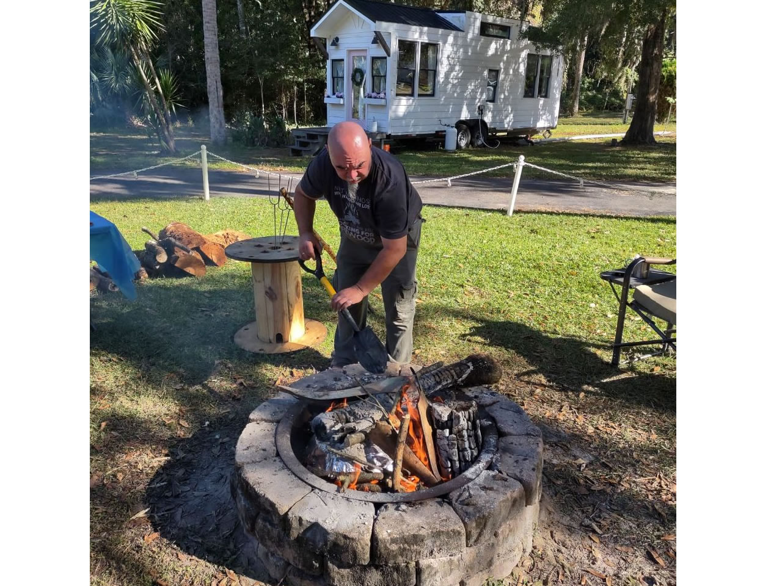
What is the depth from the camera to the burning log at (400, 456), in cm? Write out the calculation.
Edges: (404, 414), (394, 491)
Actual span parallel to the image plane ≈ 34.6 cm
Apparent span = sqrt((404 - 394)^2 + (491 - 414)^2) = 78 px
Focal length ≈ 570 px
Depth = focal length * actual span / apparent span = 570 * 34.6 / 78 = 252.8 cm
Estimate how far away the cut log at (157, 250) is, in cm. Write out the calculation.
Edges: (146, 241), (166, 261)
Actual span parallel to the image plane ≈ 30.5 cm
Apparent span = sqrt((166 - 146)^2 + (261 - 241)^2) = 28 px
Depth = focal length * actual span / apparent span = 570 * 30.5 / 28 = 620.9 cm
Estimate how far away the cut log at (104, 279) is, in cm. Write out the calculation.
Edges: (89, 289), (119, 289)
Actual span parallel to the image plane ≈ 29.5 cm
Apparent span = 119 - 89 = 30 px
Depth = focal length * actual span / apparent span = 570 * 29.5 / 30 = 560.5 cm
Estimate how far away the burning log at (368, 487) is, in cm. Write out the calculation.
Edges: (356, 486), (381, 489)
Actual span parallel to the image plane ≈ 11.4 cm
Apparent span = sqrt((381 - 356)^2 + (489 - 486)^2) = 25 px
Depth = focal length * actual span / apparent span = 570 * 11.4 / 25 = 259.9 cm
